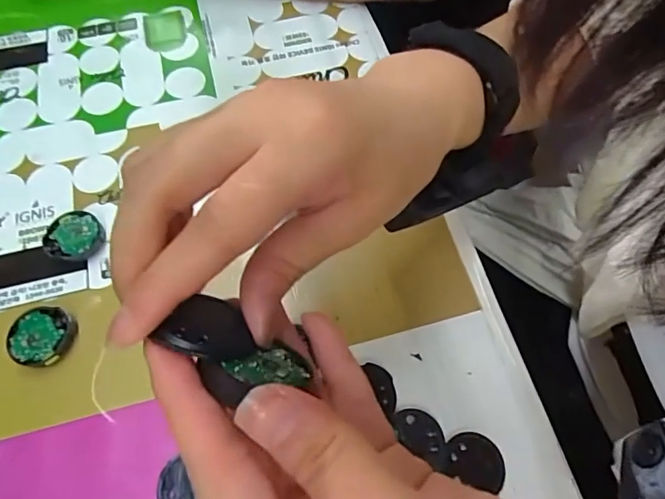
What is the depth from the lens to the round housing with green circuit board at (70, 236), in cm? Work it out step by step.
Edge pixels: (42, 238), (106, 238)
Physical span across the view ≈ 3.7 cm
Apparent span = 106 − 42 = 64 px
Focal length ≈ 510 px
Depth = focal length × physical span / apparent span = 510 × 3.7 / 64 = 29.5 cm
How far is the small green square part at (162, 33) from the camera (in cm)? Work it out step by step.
Edge pixels: (143, 30), (186, 30)
Physical span across the view ≈ 3.1 cm
Apparent span = 186 − 143 = 43 px
Depth = focal length × physical span / apparent span = 510 × 3.1 / 43 = 36.8 cm
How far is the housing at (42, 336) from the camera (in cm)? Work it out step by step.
Edge pixels: (6, 335), (76, 335)
Physical span across the view ≈ 3.7 cm
Apparent span = 76 − 6 = 70 px
Depth = focal length × physical span / apparent span = 510 × 3.7 / 70 = 27.0 cm
